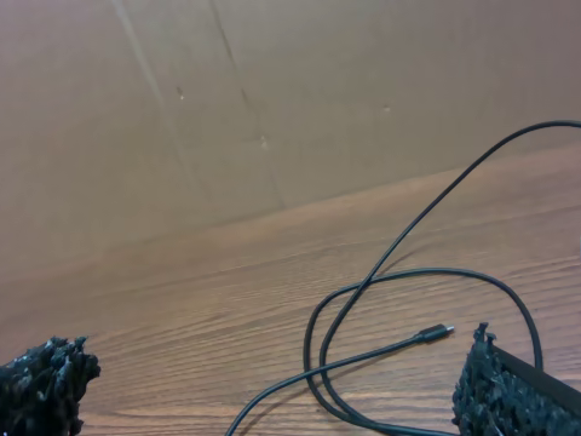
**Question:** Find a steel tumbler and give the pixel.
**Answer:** I can't tell, because I don't see any steel tumbler.

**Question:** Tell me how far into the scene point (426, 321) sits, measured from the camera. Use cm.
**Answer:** 34 cm

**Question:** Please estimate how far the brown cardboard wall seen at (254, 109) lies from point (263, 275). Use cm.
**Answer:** 26 cm

